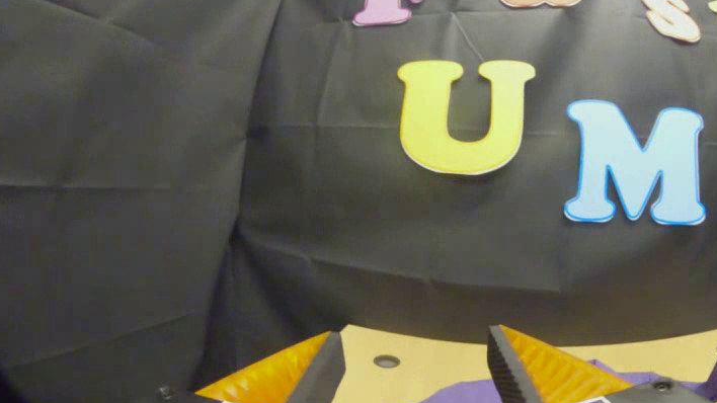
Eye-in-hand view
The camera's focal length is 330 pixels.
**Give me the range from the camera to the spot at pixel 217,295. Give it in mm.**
970 millimeters.

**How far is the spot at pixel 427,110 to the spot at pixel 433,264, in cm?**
46.3 centimeters.

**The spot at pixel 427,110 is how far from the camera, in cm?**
82.8 centimeters.

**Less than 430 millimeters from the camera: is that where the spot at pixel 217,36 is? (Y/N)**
N.

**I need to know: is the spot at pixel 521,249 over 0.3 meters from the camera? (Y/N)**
Y.

